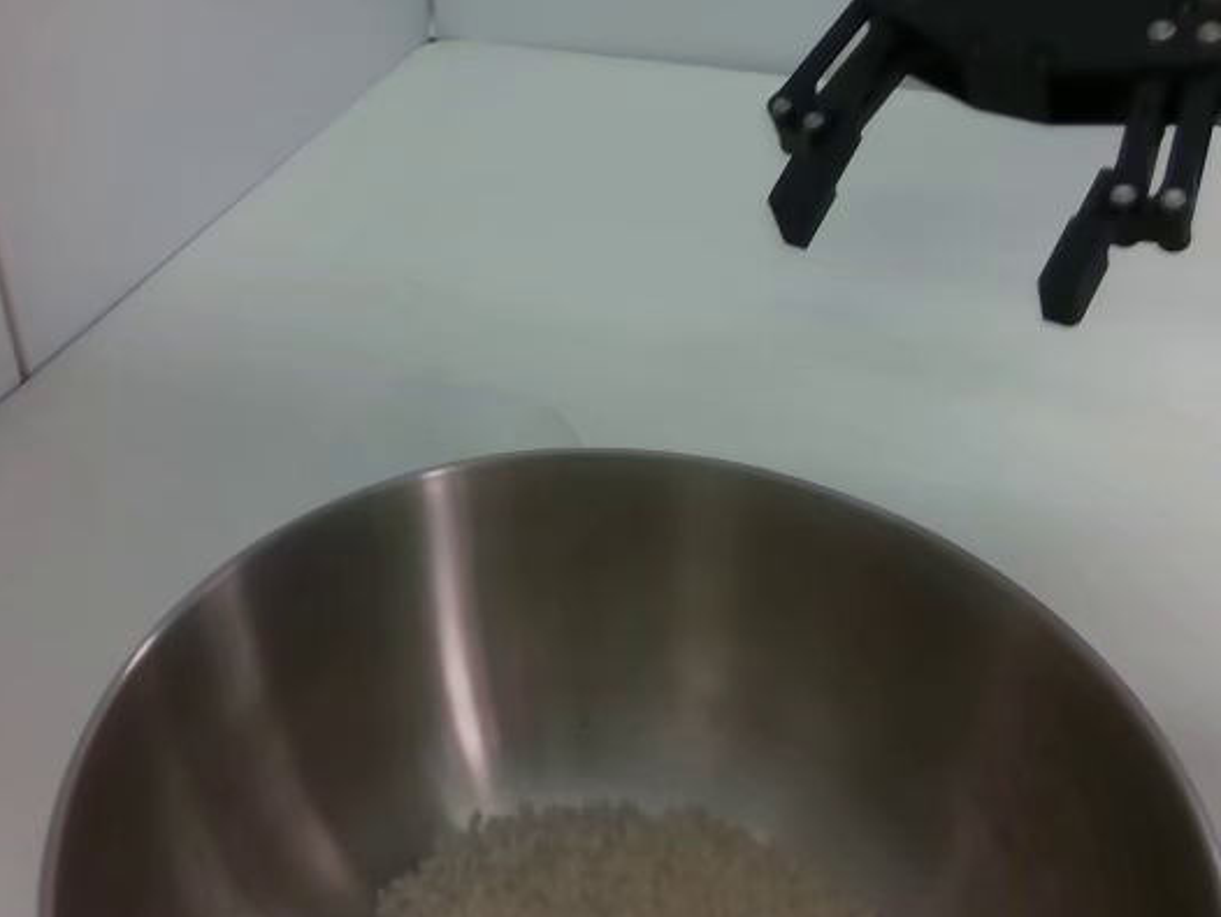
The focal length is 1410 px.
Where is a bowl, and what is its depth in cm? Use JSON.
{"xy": [504, 602], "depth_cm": 37.5}
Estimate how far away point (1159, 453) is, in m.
0.503
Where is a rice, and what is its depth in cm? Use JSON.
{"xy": [593, 869], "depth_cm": 36.1}
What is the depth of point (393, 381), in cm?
55.5
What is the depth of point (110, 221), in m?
0.591
